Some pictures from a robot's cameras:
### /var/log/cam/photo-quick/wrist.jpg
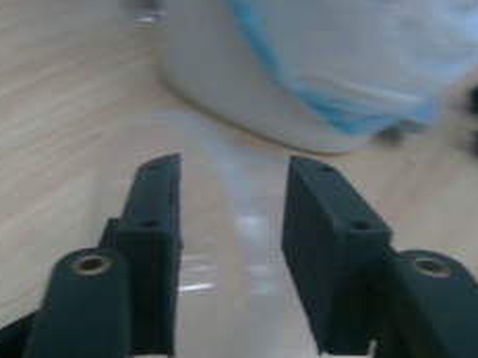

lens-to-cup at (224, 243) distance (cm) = 25.3
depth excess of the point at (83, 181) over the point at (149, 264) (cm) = 18.0
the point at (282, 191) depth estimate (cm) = 29.2
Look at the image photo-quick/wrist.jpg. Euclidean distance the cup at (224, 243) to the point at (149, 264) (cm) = 17.9
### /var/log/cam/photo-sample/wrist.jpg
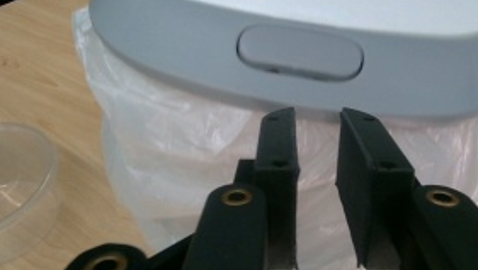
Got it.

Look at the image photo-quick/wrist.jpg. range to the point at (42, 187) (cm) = 24.5
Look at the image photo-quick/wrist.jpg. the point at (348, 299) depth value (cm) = 8.1
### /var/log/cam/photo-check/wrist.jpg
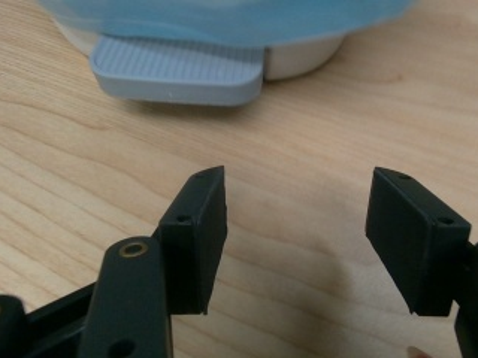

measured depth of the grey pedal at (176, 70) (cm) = 12.4
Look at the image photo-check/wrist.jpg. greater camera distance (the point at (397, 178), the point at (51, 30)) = point at (51, 30)
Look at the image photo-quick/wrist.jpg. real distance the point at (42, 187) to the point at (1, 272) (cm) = 5.6
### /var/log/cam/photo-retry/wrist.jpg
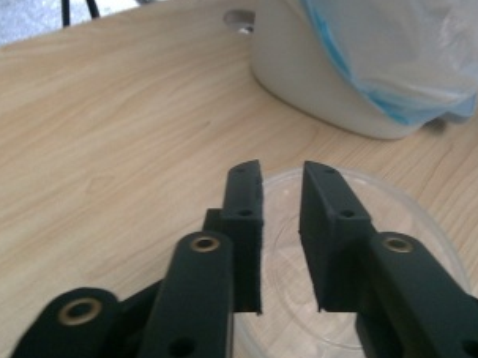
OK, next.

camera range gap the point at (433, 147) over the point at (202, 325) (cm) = 25.7
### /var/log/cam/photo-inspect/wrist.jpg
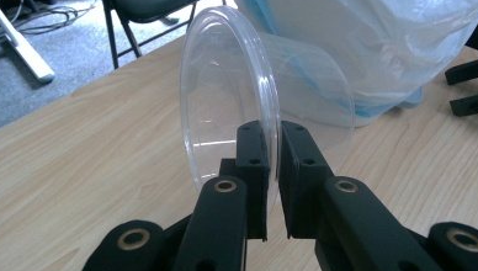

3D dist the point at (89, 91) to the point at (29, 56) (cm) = 128.6
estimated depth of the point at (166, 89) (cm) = 35.5
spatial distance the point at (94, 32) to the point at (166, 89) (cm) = 143.4
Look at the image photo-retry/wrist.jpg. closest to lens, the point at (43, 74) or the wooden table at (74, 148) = wooden table at (74, 148)
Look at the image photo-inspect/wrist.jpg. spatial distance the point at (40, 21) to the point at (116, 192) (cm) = 181.2
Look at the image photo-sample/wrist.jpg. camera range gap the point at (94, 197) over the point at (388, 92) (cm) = 27.3
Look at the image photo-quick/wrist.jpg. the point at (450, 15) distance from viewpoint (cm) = 22.3
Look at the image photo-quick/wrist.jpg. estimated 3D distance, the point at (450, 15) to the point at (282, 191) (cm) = 13.1
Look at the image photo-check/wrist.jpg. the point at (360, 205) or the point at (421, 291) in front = point at (421, 291)
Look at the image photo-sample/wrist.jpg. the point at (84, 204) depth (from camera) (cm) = 36.9
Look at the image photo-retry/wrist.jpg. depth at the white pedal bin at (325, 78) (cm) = 27.1
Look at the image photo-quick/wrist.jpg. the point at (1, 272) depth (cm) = 20.7
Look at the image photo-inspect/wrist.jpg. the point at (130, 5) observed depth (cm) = 81.6
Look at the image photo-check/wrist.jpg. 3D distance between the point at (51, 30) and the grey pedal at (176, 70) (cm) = 11.2
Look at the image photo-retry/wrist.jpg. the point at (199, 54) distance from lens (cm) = 34.7
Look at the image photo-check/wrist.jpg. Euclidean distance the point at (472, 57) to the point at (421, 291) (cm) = 17.4
